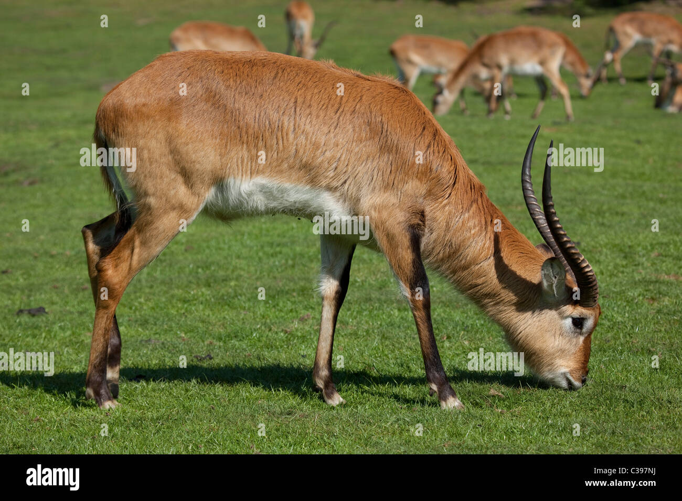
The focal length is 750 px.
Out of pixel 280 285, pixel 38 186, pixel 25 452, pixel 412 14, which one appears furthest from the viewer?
pixel 412 14

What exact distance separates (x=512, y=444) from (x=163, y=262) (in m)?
6.56

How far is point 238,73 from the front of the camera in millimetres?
5562

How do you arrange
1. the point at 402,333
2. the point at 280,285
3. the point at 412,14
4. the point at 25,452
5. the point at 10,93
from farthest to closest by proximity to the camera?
1. the point at 412,14
2. the point at 10,93
3. the point at 280,285
4. the point at 402,333
5. the point at 25,452

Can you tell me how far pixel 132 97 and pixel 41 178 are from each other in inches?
442

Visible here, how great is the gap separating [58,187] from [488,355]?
36.1 feet

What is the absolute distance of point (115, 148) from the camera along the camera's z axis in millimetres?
5512

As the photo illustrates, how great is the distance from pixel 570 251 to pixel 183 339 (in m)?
4.01

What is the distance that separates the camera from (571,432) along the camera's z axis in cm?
511

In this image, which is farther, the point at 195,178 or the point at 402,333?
the point at 402,333

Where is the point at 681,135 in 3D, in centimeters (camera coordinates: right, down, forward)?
(809, -272, 1792)

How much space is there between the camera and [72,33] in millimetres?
37094

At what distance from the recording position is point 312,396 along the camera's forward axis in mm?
5945

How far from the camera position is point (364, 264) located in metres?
9.89

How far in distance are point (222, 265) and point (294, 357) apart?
3448 millimetres

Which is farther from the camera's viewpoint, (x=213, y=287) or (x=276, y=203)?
(x=213, y=287)

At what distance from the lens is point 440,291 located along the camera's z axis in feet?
28.8

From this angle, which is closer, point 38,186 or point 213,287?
point 213,287

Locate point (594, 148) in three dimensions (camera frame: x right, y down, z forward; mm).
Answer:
(5514, -2223, 16438)

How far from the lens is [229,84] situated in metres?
5.49

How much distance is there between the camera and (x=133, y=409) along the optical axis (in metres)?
5.69

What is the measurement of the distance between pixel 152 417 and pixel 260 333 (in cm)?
211

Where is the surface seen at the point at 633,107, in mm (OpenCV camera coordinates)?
(8884, -4358, 22922)
